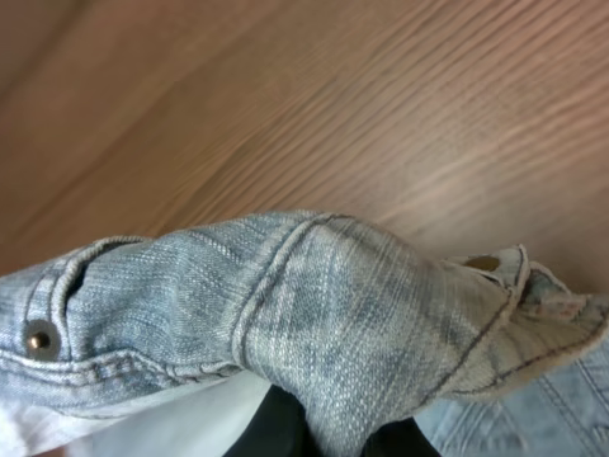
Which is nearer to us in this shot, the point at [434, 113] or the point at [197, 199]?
point at [434, 113]
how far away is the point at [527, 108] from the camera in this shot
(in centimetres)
28.9
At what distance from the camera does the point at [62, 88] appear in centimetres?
48.6
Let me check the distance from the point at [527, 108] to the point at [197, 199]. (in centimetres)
29.5
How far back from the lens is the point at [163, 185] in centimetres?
42.2
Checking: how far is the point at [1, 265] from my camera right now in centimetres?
51.7
